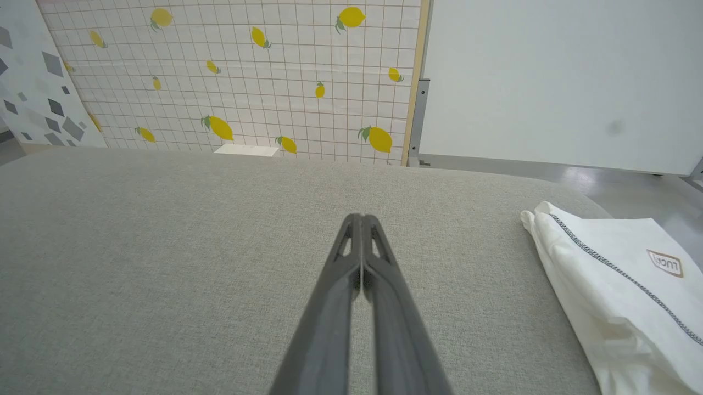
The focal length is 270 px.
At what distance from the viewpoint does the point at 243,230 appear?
30.2cm

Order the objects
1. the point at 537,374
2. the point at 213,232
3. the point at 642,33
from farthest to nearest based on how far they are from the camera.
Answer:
the point at 642,33, the point at 213,232, the point at 537,374

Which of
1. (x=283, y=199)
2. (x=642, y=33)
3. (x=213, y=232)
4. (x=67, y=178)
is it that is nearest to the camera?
(x=213, y=232)

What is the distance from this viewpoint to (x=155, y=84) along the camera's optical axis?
94.4cm

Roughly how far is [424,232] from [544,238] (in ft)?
0.387

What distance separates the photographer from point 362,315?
0.723ft

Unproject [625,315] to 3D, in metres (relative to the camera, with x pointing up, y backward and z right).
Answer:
(-0.078, -0.169, 0.182)

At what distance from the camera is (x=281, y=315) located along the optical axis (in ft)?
0.729

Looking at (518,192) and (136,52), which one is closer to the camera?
(518,192)

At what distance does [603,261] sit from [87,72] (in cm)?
149.3

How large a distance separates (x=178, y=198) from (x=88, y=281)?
13.4cm

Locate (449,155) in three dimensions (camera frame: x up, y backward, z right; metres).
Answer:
(0.171, -1.112, 0.408)

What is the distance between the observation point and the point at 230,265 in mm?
261

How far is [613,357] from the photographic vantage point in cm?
17.7

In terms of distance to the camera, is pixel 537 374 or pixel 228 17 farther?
pixel 228 17

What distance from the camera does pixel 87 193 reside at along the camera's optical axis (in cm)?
36.5

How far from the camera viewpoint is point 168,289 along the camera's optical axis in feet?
0.784

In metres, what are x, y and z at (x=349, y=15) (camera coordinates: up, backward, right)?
(0.507, -0.742, -0.002)

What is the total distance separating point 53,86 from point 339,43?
115.5 cm

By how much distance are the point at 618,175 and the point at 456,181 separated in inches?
50.77

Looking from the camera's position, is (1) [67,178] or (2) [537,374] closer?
(2) [537,374]

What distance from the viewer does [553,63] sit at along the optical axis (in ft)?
2.875

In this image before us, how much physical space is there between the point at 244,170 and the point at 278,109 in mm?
581
